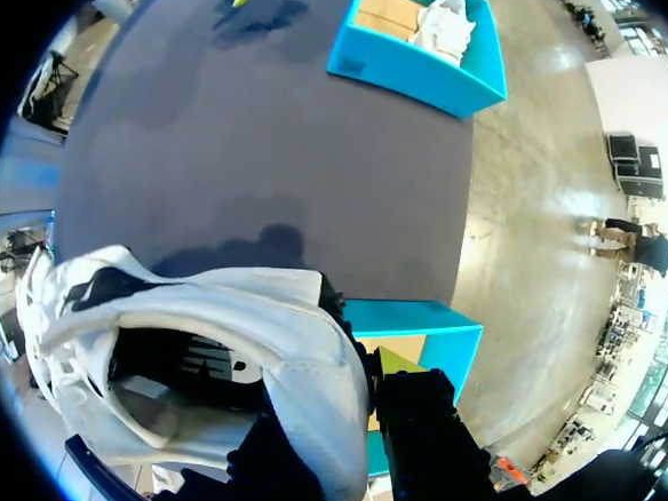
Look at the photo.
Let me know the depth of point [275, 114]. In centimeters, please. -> About 35.2 centimeters.
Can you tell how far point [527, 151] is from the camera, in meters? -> I'd estimate 1.427 meters.
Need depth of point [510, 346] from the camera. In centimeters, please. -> 168.0 centimeters or so.
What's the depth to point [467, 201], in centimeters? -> The depth is 44.6 centimeters.
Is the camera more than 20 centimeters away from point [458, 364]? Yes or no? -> Yes
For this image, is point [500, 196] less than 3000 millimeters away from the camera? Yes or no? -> Yes
